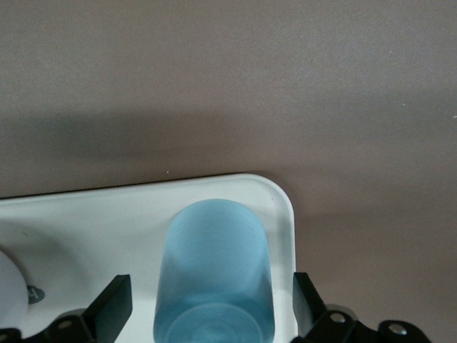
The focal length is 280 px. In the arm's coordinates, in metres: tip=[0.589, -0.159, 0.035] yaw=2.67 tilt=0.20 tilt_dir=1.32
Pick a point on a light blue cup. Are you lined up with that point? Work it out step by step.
Light blue cup: pixel (215, 298)
Where the gripper would land: (214, 241)
Offset right in the picture ≈ 0.003 m
Offset up in the picture ≈ 0.021 m (as if seen from straight overhead; perspective puts the point's pixel below the landing spot)
Picture right, in the arm's axes = (cos(yaw), sin(yaw)) = (cos(2.67), sin(2.67)) = (-0.891, 0.454)
Picture up, in the arm's axes = (-sin(yaw), cos(yaw)) = (-0.454, -0.891)
Move = offset right × picture right + offset up × picture up = 0.003 × (-0.891, 0.454) + 0.021 × (-0.454, -0.891) = (-0.012, -0.017) m
Goal = tip + move = (0.589, -0.159) + (-0.012, -0.017) = (0.577, -0.176) m
Distance to move = √((-0.012)² + (-0.017)²) = 0.021 m
Lined up (within 0.02 m)? 0.021 ≥ 0.02, so no
